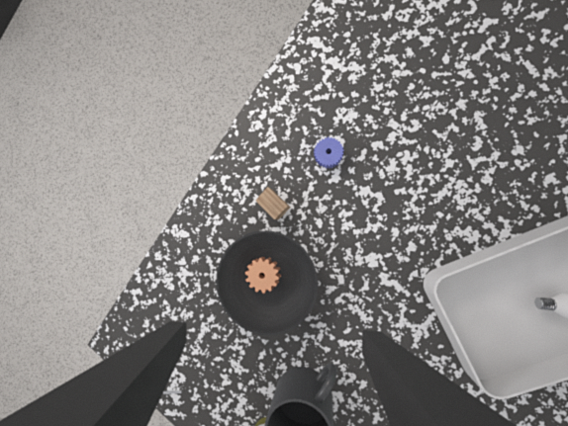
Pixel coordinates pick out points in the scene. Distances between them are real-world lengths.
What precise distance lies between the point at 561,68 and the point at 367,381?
46.2cm

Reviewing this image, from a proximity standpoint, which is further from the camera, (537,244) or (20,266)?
(20,266)

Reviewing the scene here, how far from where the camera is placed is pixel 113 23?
1.371 m

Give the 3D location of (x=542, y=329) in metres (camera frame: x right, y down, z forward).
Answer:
(0.310, 0.141, 0.367)

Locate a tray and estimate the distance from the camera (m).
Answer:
(509, 311), 0.372 m

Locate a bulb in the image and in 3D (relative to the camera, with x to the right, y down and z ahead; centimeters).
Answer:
[564,304], at (31.3, 10.3, 34.3)

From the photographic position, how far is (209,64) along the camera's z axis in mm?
1293

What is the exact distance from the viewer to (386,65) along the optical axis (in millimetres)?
405

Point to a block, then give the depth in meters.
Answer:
[272, 204], 0.385 meters

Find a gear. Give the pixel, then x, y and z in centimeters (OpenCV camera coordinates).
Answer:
(259, 278), at (-3.5, 8.9, 39.6)

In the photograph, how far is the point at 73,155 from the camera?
1.380 meters

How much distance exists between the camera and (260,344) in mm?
418

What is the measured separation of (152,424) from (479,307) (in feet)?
4.866

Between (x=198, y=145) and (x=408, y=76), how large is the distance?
105.2 centimetres

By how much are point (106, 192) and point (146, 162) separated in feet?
0.821

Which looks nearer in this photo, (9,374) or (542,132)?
(542,132)

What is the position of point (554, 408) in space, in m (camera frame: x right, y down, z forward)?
(0.322, 0.235, 0.365)

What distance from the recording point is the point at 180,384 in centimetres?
43.3

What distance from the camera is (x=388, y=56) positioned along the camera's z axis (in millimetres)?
405

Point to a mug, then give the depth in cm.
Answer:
(301, 418), 40.2 cm

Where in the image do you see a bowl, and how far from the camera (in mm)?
(273, 303), 413 mm

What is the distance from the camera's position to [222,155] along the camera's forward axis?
435 mm
